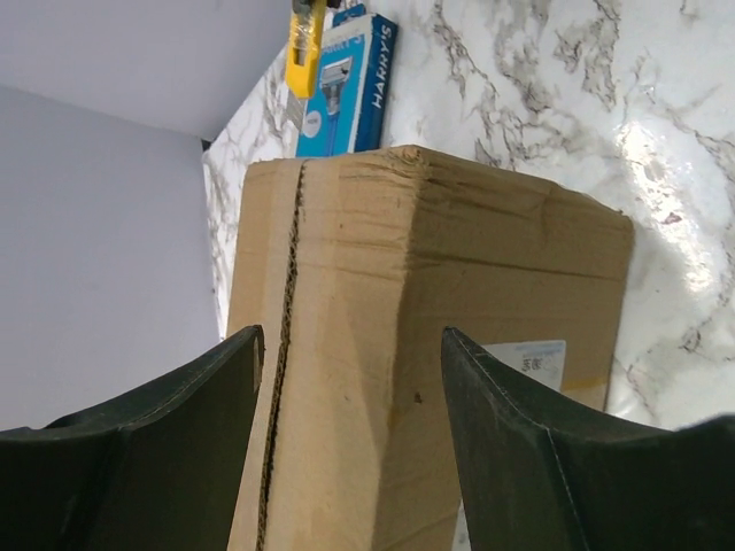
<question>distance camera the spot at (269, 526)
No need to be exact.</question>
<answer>8 inches</answer>
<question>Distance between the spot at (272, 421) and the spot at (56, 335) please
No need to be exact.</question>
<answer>19 inches</answer>
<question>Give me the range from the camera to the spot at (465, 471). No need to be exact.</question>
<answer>4 inches</answer>
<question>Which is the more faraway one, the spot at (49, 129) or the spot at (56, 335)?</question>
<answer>the spot at (49, 129)</answer>
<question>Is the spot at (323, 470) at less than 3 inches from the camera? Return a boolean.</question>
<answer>false</answer>
